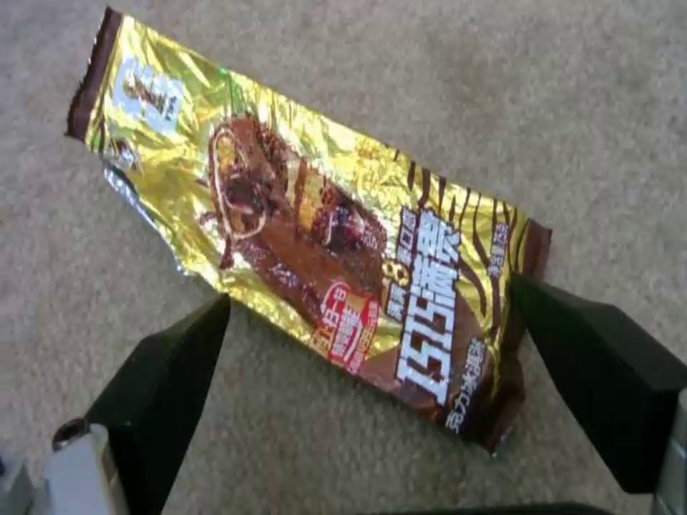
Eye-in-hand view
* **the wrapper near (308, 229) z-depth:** 13.7 centimeters
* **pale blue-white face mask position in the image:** not in frame
